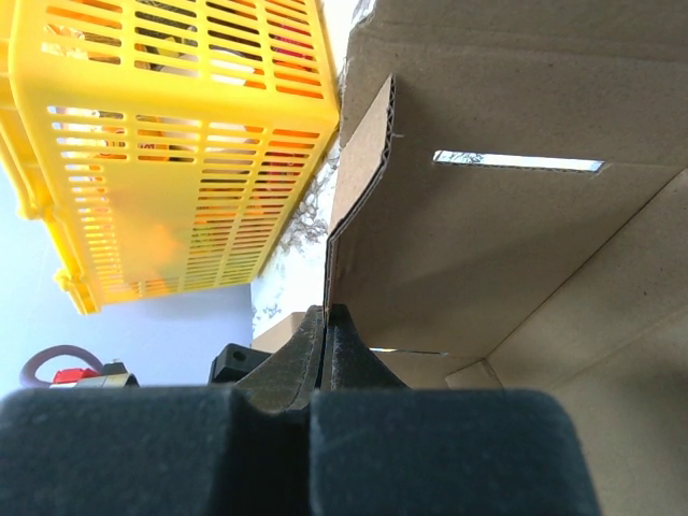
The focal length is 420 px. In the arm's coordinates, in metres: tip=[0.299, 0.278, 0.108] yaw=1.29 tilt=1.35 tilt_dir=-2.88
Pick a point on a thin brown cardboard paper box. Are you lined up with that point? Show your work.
Thin brown cardboard paper box: pixel (453, 258)
Going straight down, the gripper lands at: (468, 313)
Gap right in the picture ≈ 0.020 m (measured in the arm's xy plane; from this camera angle, the point appears left of the landing spot)
Gap up in the picture ≈ 0.019 m
Picture right, in the arm's axes = (cos(yaw), sin(yaw)) = (cos(1.29), sin(1.29)) = (0.277, 0.961)
Picture up, in the arm's axes = (-sin(yaw), cos(yaw)) = (-0.961, 0.277)
Move = gap right × picture right + gap up × picture up = 0.020 × (0.277, 0.961) + 0.019 × (-0.961, 0.277) = (-0.013, 0.024) m
New position = tip + move = (0.299, 0.278) + (-0.013, 0.024) = (0.286, 0.302) m
Distance to move = √((-0.013)² + 0.024²) = 0.027 m
Lined up (within 0.02 m)? 0.027 ≥ 0.02, so no
